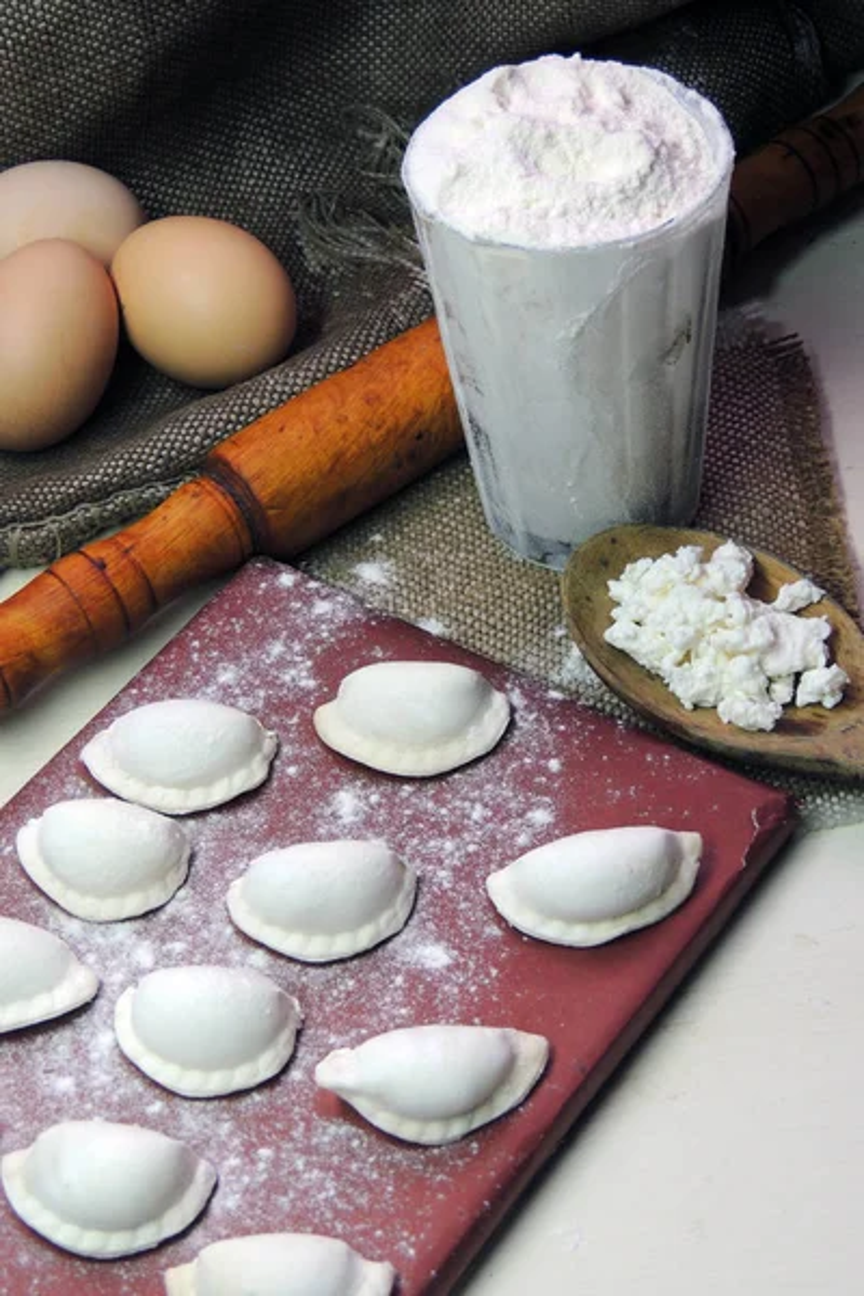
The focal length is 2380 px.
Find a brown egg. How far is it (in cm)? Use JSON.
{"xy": [204, 301], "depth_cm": 67.7}
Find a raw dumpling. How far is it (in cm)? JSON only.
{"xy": [279, 1269], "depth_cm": 50.6}
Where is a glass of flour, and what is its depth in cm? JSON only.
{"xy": [575, 290], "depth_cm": 57.3}
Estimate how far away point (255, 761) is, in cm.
60.2
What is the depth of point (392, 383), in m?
0.668
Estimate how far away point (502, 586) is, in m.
0.662
